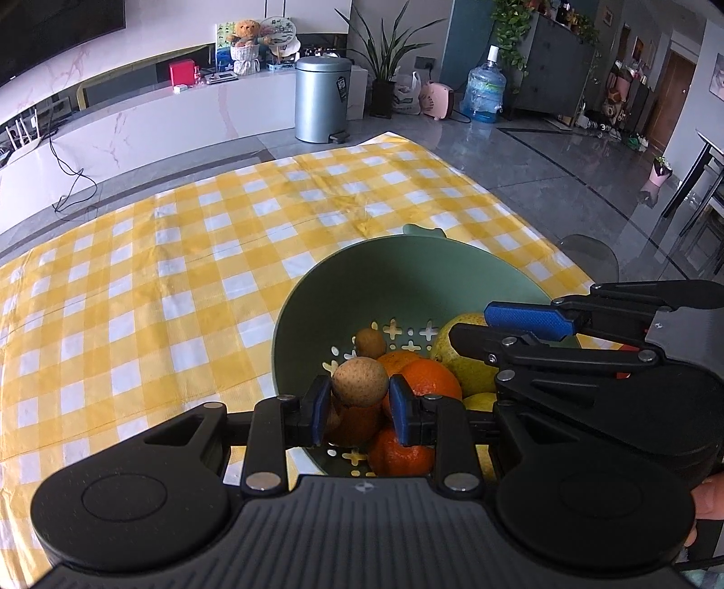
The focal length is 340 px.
The yellow-green pear @ 469,371 and the spot at pixel 530,204 sit about 1.37 m from each other.
The camera depth at the yellow-green pear @ 469,371 is 0.21 m.
Between the green colander bowl @ 407,254 and the spot at pixel 381,111, the greater distance from the camera belongs to the spot at pixel 381,111.
Seen from the camera, the yellow-and-white checked cloth @ 181,272 lies at a depth of 0.31 m.
The range offset of the spot at pixel 530,204 beyond the small round brown fruit @ 360,381 is 1.17 m.
By my estimate, the spot at pixel 536,195 is 1.38 m from the camera.
Between the small round brown fruit @ 360,381 and the green colander bowl @ 407,254, the distance is 0.13 m.
In camera coordinates, the spot at pixel 504,193 has a depth of 1.35 m.
